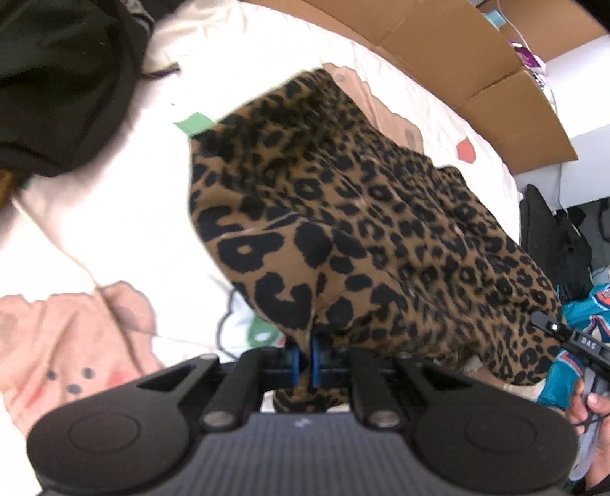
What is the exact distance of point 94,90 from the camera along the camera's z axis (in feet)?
0.485

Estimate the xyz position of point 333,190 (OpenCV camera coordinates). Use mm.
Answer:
(24, -57, 248)

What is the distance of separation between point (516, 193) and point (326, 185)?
1.673ft

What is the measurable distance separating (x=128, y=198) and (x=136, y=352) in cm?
12.2

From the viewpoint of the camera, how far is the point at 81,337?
0.159 meters

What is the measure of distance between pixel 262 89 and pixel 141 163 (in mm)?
144

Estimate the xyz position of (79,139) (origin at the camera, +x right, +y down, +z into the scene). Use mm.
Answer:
(-180, -92, 157)

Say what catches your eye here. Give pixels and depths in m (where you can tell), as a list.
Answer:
- cream printed blanket (114,229): 0.187 m
- leopard-print garment (343,229)

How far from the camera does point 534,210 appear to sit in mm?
487

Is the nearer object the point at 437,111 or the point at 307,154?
the point at 307,154

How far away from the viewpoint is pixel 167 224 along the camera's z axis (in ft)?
0.686

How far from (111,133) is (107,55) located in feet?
0.236

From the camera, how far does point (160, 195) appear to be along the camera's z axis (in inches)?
8.17

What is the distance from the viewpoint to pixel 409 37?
0.418 metres

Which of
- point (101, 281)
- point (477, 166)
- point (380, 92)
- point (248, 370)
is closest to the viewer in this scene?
point (248, 370)

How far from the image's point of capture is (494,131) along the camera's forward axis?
1.716 feet

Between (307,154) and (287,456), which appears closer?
(287,456)

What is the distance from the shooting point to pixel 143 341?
0.187m
